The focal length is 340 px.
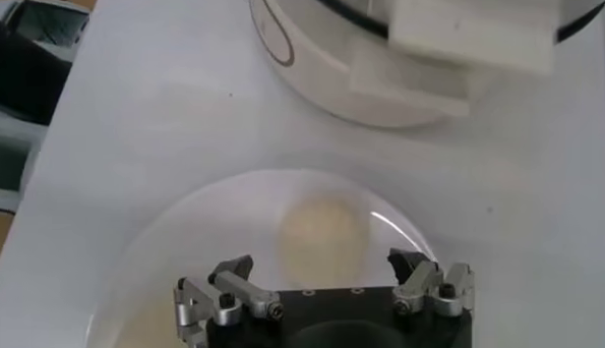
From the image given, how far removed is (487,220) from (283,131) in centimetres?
22.5

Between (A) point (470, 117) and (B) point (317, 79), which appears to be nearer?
(B) point (317, 79)

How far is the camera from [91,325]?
0.257 meters

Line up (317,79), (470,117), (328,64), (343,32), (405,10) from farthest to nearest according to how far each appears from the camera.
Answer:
(470,117)
(317,79)
(328,64)
(343,32)
(405,10)

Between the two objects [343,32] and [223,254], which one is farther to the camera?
[223,254]

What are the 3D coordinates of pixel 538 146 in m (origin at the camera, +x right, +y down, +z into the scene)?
(0.259, -0.031, 0.366)

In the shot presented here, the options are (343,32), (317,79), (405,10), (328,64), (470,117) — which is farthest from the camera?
(470,117)

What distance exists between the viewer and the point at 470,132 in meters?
0.363

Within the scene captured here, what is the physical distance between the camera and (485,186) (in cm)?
34.8

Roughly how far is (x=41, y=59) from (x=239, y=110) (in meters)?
0.716

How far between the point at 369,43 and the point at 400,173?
6.37 inches

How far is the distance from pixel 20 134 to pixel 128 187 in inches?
28.52

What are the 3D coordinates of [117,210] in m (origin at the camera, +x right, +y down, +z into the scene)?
(-0.165, 0.032, 0.300)

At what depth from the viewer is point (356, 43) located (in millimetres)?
221

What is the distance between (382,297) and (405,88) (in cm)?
13.3

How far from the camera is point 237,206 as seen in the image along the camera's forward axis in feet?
0.978

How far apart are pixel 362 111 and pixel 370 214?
96 millimetres

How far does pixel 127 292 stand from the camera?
26.9 centimetres

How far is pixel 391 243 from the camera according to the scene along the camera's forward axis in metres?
0.309

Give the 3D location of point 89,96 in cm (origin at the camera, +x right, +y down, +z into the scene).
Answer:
(-20.4, -7.4, 32.3)

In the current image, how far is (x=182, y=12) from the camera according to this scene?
361mm

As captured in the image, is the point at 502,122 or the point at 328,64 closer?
the point at 328,64

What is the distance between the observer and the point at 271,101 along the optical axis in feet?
1.139
